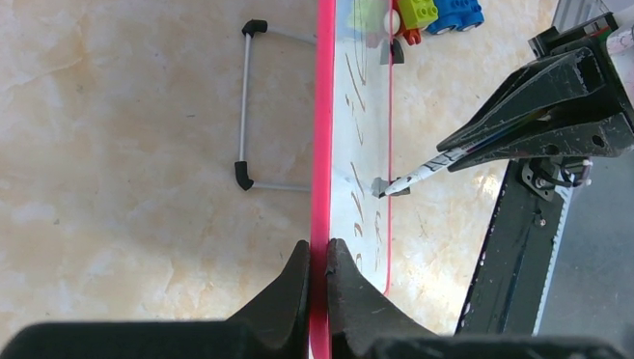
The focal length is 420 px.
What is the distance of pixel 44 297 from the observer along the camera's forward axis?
285mm

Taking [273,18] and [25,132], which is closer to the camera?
[25,132]

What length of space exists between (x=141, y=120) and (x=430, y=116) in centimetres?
31.5

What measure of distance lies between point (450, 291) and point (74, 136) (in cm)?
39.9

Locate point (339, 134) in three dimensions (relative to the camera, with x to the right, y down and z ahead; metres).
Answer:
(0.008, -0.017, 0.158)

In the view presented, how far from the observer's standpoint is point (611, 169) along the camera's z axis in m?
0.66

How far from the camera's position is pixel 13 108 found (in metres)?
0.29

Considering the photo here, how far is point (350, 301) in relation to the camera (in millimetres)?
88

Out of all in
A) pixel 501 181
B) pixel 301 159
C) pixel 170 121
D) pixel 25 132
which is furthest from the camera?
pixel 501 181

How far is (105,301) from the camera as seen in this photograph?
30.3 centimetres

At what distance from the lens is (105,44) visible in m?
0.33

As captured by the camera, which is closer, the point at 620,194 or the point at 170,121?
the point at 170,121

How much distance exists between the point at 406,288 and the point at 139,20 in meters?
0.35

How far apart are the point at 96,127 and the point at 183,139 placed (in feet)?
0.21

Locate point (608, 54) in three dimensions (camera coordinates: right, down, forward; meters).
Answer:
(0.142, -0.061, 0.202)

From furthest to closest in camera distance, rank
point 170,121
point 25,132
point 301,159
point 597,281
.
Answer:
point 597,281
point 301,159
point 170,121
point 25,132

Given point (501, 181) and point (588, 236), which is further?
point (588, 236)

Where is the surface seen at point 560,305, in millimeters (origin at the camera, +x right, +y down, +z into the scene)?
(330, 171, 551)

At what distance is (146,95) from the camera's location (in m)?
0.34

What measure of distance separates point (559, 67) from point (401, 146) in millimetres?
247

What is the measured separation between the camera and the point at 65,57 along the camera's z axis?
315 mm

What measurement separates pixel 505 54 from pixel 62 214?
559mm

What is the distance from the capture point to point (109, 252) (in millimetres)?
309
